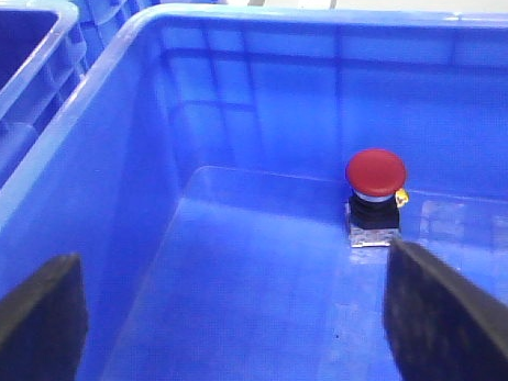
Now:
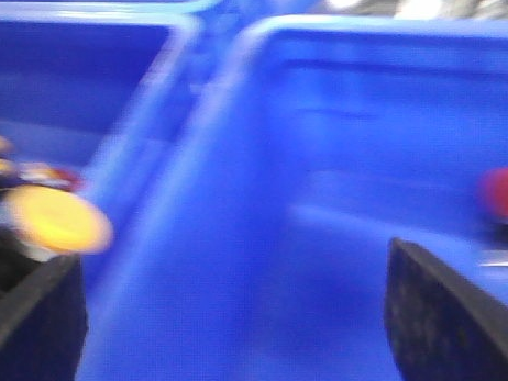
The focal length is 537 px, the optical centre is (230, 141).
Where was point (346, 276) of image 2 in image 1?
[227, 264]
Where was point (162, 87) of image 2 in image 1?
[37, 69]
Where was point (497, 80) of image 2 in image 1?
[357, 70]
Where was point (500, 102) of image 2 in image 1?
[361, 92]
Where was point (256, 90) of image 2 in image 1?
[137, 76]
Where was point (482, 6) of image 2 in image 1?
hidden
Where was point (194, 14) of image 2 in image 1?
[76, 3]
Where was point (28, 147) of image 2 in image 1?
out of view
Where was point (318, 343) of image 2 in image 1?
[196, 329]
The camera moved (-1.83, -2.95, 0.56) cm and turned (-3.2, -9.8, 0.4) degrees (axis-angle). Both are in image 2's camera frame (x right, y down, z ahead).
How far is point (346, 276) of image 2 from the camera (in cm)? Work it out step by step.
Same point in image 1: (227, 264)
Lens distortion: small
With the camera's turn undone = (227, 264) rotated by (3.2, 9.8, -0.4) degrees = (320, 234)
Disparity in y = 234 - 276 = -42 px
Pixels from centre = 234 - 141 = 93 px
Depth = (focal length * move down - pixels from centre * move ahead) / disparity = (537 * (-2.95) - 93 * 0.56) / (-42) = (-1584.15 - 52.08) / (-42) = -1636.23 / (-42) = 39.0 cm
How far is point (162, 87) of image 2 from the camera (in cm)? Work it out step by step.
Same point in image 1: (37, 69)
Lens distortion: small
With the camera's turn undone = (37, 69) rotated by (3.2, 9.8, -0.4) degrees = (134, 43)
Disparity in y = 43 - 87 = -44 px
Pixels from centre = 43 - 141 = -98 px
Depth = (focal length * move down - pixels from centre * move ahead) / disparity = (537 * (-2.95) - (-98) * 0.56) / (-44) = (-1584.15 - (-54.88)) / (-44) = -1529.27 / (-44) = 34.8 cm
